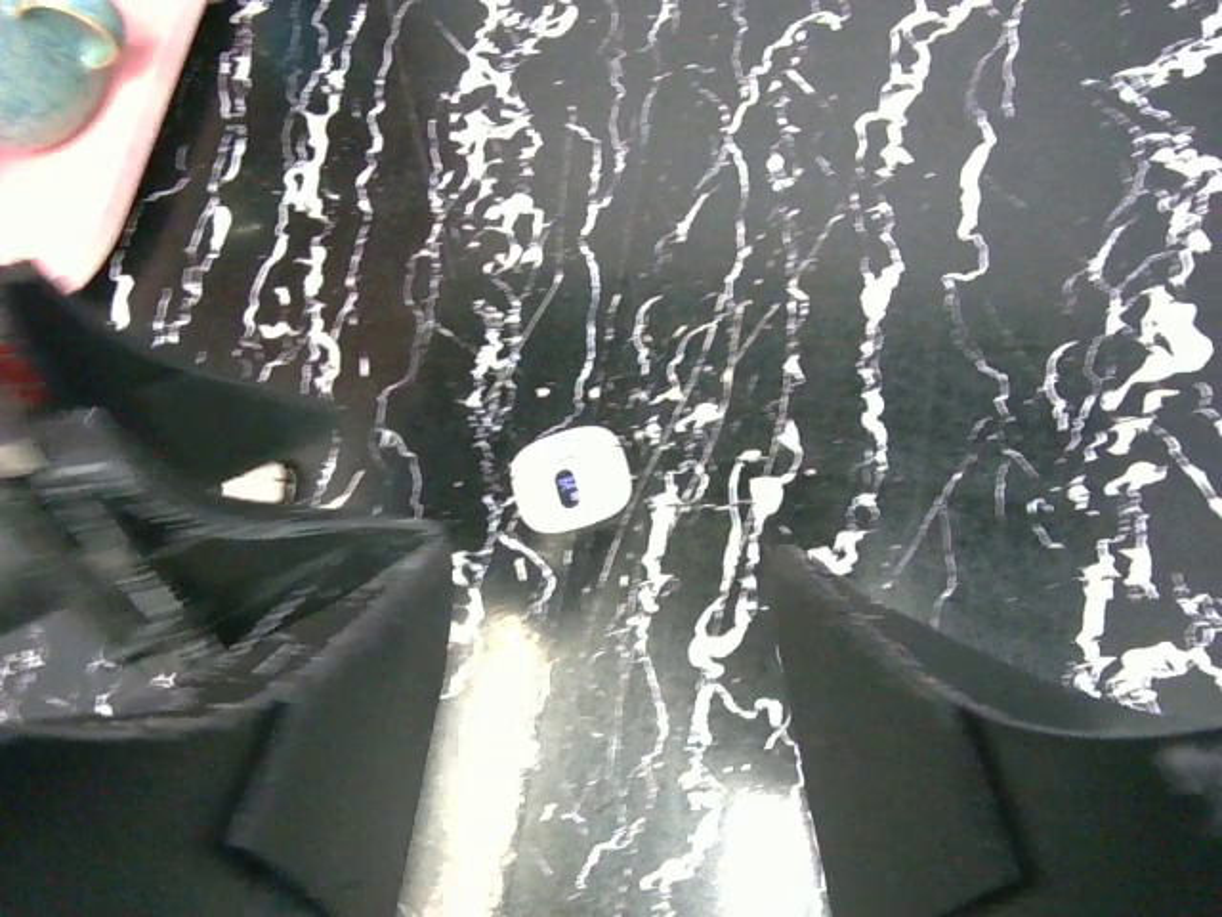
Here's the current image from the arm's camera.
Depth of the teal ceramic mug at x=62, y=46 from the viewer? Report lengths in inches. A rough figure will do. The camera is 15 in from the teal ceramic mug at x=62, y=46.
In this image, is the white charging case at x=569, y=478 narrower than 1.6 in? nope
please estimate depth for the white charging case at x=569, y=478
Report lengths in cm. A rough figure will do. Roughly 35 cm.
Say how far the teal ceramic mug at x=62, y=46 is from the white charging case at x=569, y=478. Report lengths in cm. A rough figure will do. Just about 35 cm.
